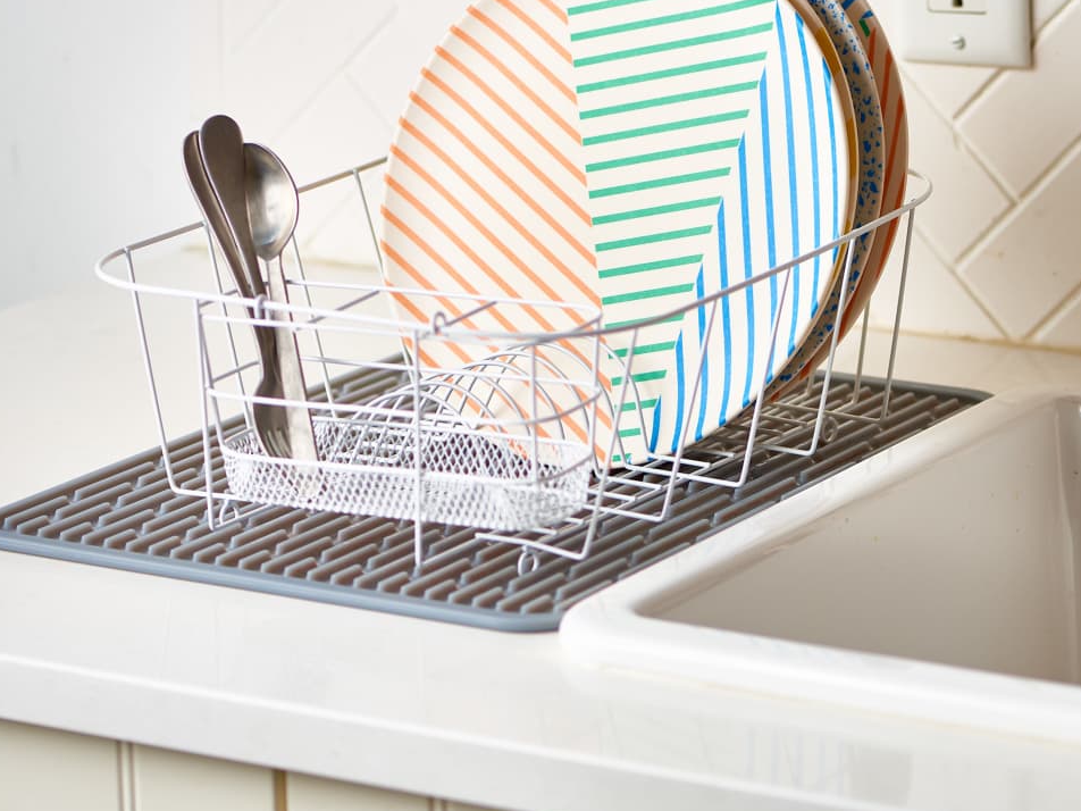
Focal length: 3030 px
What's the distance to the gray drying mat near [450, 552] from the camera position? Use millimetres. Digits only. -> 1235
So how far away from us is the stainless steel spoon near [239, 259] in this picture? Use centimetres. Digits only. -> 128.5
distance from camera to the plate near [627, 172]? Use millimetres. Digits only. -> 1396
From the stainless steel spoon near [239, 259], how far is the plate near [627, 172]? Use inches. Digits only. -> 7.8
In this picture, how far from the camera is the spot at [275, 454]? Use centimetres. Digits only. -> 128.1
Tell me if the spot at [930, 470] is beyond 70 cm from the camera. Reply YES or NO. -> YES
